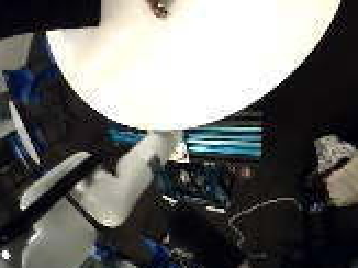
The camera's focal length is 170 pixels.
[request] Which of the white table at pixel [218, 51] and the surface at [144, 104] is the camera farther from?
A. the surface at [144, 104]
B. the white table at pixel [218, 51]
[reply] A.
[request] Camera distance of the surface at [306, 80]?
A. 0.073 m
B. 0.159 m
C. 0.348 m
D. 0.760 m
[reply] D.
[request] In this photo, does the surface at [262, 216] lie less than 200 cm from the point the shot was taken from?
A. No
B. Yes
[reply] B.
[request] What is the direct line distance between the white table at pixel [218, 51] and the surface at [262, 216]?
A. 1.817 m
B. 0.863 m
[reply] A.
